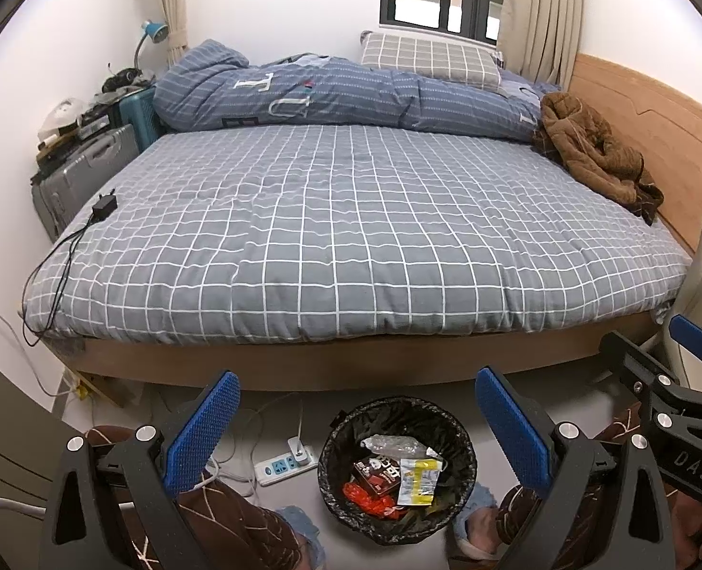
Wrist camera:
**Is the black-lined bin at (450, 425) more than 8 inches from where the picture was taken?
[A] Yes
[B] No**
[A]

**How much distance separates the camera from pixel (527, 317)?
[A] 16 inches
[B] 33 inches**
[A]

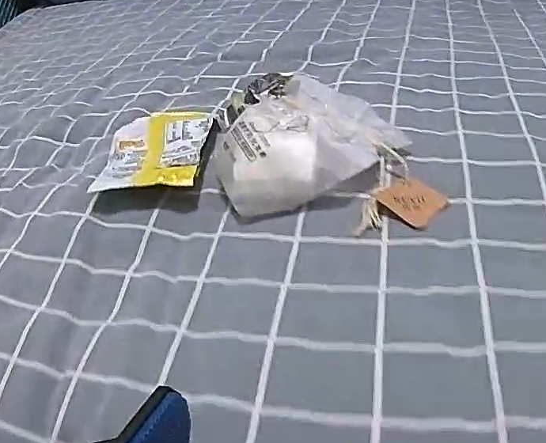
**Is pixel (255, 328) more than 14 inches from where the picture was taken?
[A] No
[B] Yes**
[A]

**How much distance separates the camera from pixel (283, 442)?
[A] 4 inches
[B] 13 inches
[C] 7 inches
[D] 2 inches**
[C]

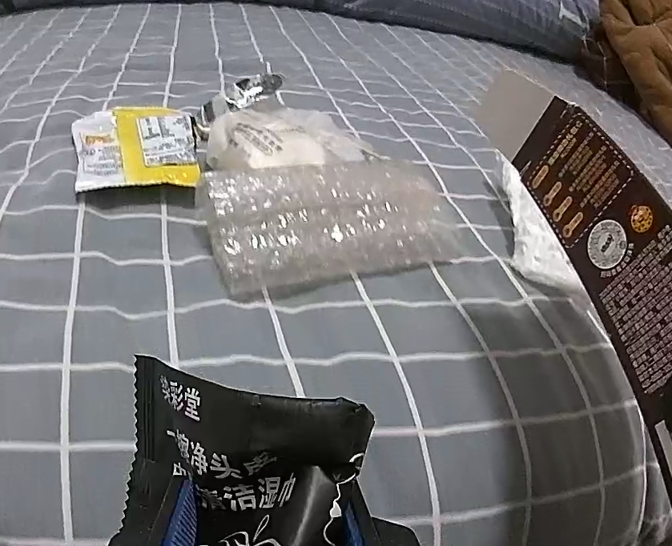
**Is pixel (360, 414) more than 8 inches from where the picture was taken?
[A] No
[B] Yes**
[A]

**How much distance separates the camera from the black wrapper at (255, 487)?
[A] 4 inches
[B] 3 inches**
[A]

